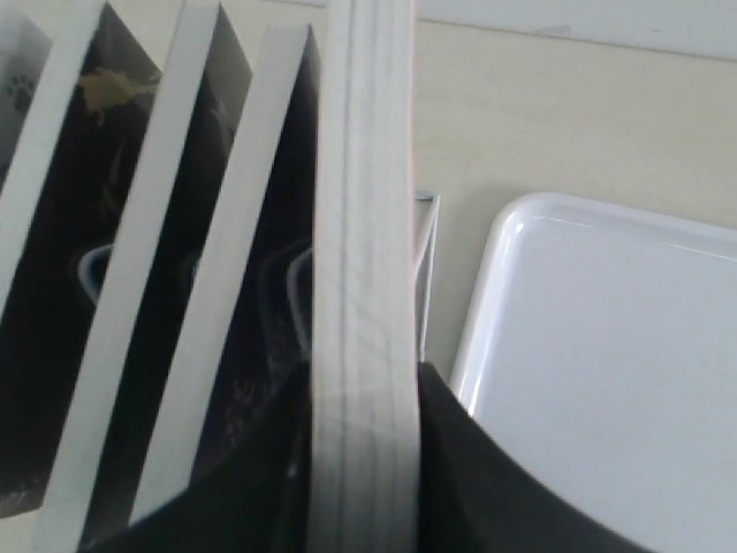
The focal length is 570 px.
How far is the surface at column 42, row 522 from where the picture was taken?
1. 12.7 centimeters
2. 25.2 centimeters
1. 12.7 centimeters
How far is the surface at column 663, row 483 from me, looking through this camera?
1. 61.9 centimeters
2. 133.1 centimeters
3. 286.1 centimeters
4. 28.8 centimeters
4. 28.8 centimeters
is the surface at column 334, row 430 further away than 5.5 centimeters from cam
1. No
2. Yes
2. Yes
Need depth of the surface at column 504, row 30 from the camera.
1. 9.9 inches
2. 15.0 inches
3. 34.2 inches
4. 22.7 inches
2. 15.0 inches
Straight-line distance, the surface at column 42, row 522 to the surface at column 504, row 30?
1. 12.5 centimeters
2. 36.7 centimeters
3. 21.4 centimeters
2. 36.7 centimeters
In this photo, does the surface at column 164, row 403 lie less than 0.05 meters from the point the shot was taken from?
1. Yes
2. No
2. No
